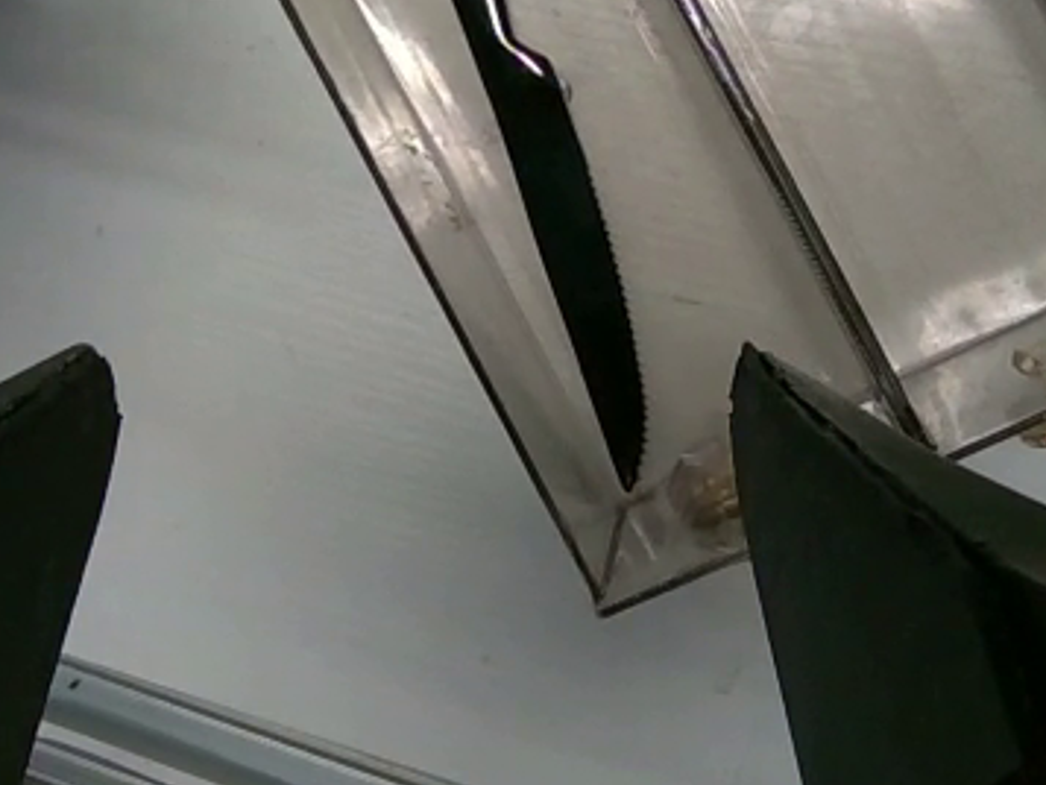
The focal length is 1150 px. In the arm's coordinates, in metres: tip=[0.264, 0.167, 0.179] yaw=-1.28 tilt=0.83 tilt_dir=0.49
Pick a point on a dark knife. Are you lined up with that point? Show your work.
Dark knife: at (514, 86)
Where the gripper would land if lowered straight down: (576, 267)
Error right in the image ~ -0.018 m
Error up in the image ~ 0.048 m
Image right, in the arm's axes = (cos(yaw), sin(yaw)) = (cos(-1.28), sin(-1.28)) = (0.287, -0.958)
Image up, in the arm's axes = (-sin(yaw), cos(yaw)) = (0.958, 0.287)
Move = error right * image right + error up * image up = -0.018 * (0.287, -0.958) + 0.048 * (0.958, 0.287) = (0.041, 0.031) m
New position = tip + move = (0.264, 0.167) + (0.041, 0.031) = (0.305, 0.198) m
Length of the move = sqrt(0.041**2 + 0.031**2) = 0.051 m
Lined up (within 0.02 m)? 0.051 >= 0.02, so no
